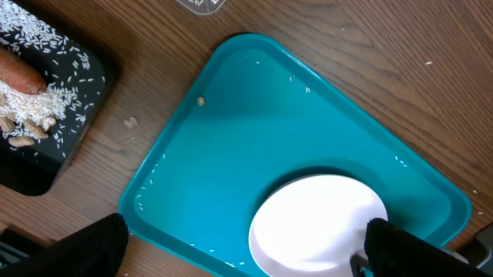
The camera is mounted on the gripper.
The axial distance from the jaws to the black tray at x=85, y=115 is 19.5 cm.
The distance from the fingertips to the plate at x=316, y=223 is 28.8 cm.
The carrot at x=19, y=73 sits 29.1 cm from the gripper's fingertips.
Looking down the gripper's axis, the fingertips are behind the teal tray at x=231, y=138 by 20.2 cm.
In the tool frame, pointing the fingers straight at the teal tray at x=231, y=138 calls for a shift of 1.9 cm to the left and 6.1 cm down.
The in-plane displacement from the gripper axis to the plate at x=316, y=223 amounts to 9.7 cm to the right and 18.9 cm down.
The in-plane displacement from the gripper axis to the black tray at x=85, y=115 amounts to 18.4 cm to the left and 2.7 cm down.
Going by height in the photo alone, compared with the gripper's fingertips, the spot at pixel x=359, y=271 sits lower.
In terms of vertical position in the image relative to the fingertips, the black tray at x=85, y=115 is further up.
